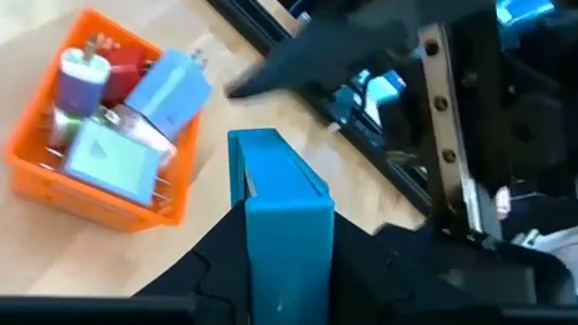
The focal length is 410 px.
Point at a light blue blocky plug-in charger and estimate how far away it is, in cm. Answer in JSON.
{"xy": [275, 181], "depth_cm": 8.9}
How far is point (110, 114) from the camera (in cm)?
28.8
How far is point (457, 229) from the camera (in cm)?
17.5
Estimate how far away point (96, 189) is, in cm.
24.3
